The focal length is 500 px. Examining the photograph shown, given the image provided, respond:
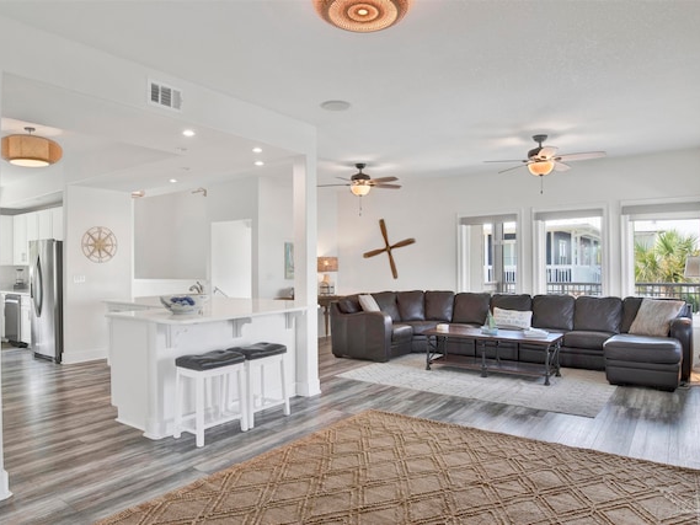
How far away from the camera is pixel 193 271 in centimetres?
895

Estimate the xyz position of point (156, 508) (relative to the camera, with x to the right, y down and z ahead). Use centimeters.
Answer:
(-103, 131, 263)

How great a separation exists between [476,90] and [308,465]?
3.23m

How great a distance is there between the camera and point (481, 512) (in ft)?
8.59

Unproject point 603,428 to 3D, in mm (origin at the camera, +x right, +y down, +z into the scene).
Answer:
(1998, 1310, 3961)

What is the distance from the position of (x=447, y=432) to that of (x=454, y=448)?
1.12 ft

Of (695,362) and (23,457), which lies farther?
(695,362)

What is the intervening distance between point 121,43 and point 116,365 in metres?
2.57

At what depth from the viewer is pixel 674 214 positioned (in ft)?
21.9

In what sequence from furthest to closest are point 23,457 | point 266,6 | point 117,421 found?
point 117,421 → point 23,457 → point 266,6

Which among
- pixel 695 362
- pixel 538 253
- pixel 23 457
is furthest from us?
pixel 538 253

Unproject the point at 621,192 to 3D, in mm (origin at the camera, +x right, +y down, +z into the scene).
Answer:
(3768, -974, 6968)

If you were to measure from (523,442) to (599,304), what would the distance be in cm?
372

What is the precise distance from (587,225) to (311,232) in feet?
14.8

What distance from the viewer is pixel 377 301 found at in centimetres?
788

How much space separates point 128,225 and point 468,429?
5.81m

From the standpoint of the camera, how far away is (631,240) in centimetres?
700

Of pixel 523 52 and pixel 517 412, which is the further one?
pixel 517 412

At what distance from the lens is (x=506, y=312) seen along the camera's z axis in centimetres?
664

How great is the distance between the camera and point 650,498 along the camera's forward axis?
2.76m

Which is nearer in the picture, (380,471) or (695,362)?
(380,471)

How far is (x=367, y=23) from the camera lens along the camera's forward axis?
267 centimetres

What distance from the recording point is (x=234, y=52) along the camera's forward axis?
3.35m
